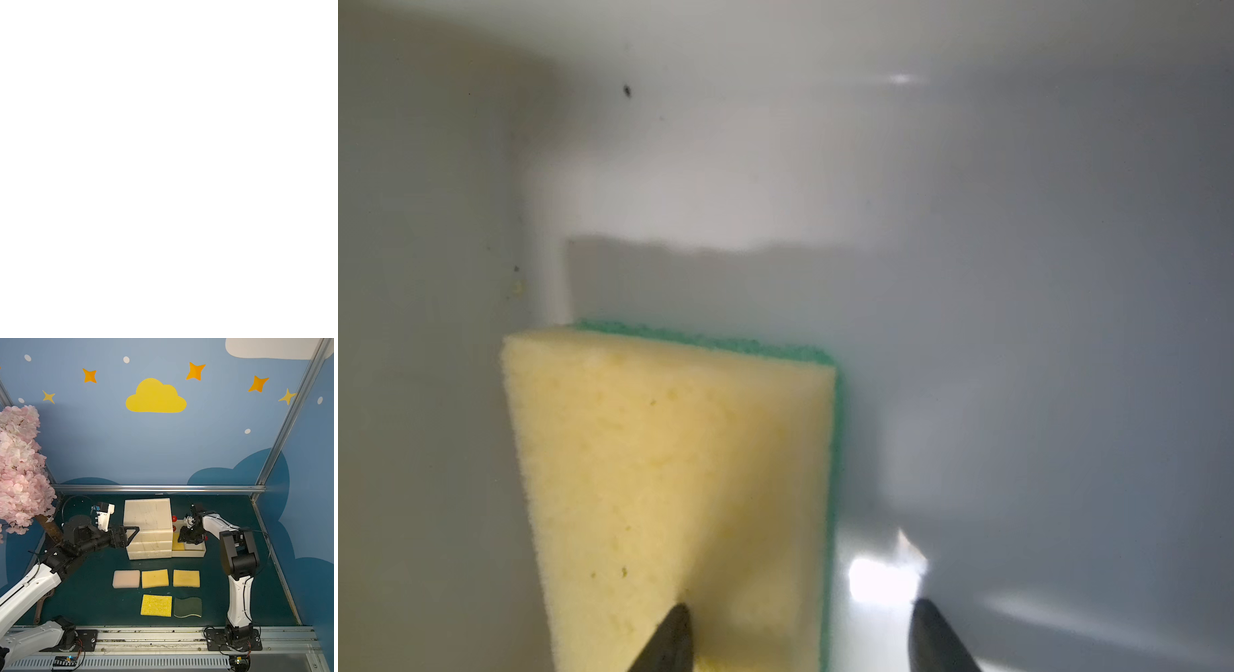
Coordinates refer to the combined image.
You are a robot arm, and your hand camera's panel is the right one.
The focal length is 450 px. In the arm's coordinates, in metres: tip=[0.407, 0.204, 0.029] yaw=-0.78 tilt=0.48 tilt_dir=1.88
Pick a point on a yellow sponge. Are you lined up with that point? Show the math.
Yellow sponge: at (667, 489)
Spot straight below the gripper: (794, 638)
Offset right in the picture ≈ -0.020 m
Offset up in the picture ≈ 0.033 m
Picture right, in the arm's axes = (cos(yaw), sin(yaw)) = (cos(-0.78), sin(-0.78)) = (0.711, -0.703)
Picture up, in the arm's axes = (-sin(yaw), cos(yaw)) = (0.703, 0.711)
Move = offset right × picture right + offset up × picture up = -0.020 × (0.711, -0.703) + 0.033 × (0.703, 0.711) = (0.009, 0.038) m
Target = tip + move = (0.407, 0.204) + (0.009, 0.038) = (0.416, 0.242) m
Distance to move = √(0.009² + 0.038²) = 0.039 m
Lined up (within 0.02 m)? 0.039 ≥ 0.02, so no
